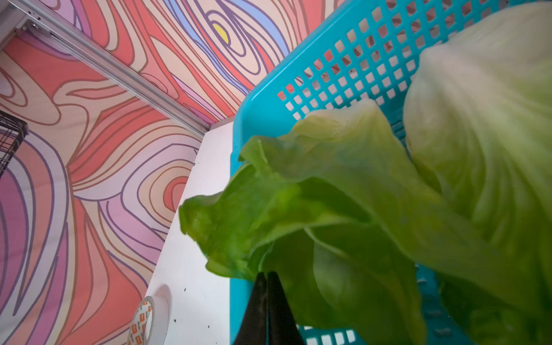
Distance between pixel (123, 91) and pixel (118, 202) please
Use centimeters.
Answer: Pixel (123, 91) and pixel (118, 202) are 24.2 cm apart.
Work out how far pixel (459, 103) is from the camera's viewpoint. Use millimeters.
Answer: Pixel (459, 103) lies at roughly 101 mm from the camera.
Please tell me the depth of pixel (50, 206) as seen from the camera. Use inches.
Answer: Seen from the camera, pixel (50, 206) lies at a depth of 14.3 in.
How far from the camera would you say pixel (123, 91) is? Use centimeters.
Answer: In this image, the depth of pixel (123, 91) is roughly 45.6 cm.
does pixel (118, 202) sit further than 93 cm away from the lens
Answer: nope
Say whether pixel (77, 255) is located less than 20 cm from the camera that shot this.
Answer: nope
